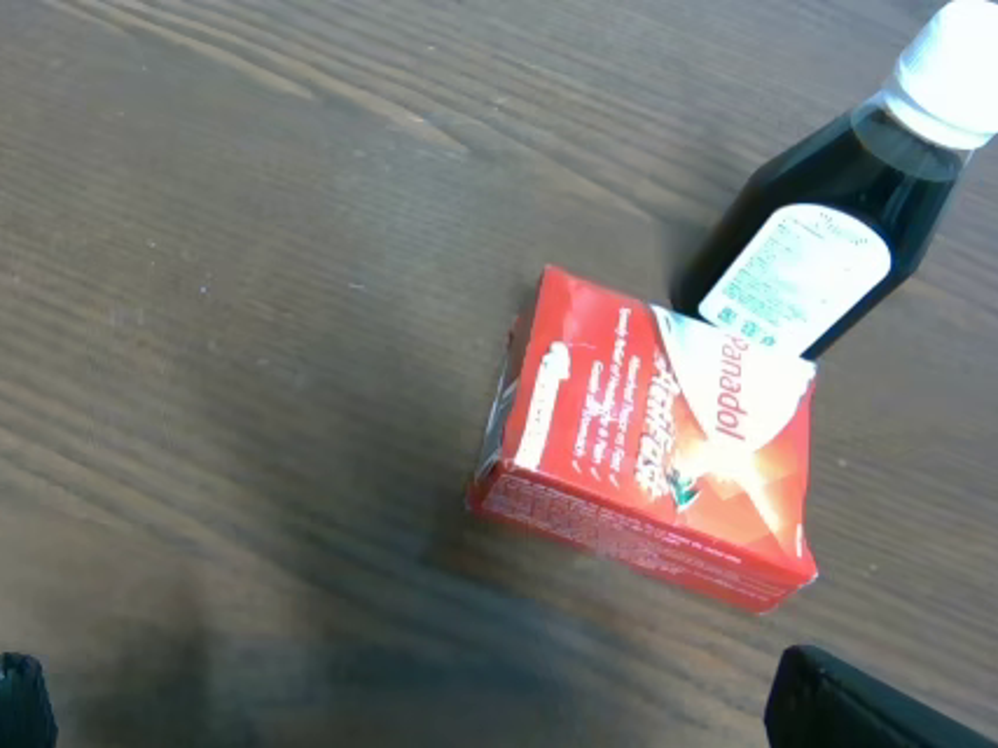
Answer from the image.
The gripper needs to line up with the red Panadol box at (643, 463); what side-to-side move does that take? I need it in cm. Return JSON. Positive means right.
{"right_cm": 6.5}
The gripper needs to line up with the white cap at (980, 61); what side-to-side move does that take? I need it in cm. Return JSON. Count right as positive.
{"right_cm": 13.7}
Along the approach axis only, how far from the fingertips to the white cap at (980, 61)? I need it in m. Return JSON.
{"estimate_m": 0.123}
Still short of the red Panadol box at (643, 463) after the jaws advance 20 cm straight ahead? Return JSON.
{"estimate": false}
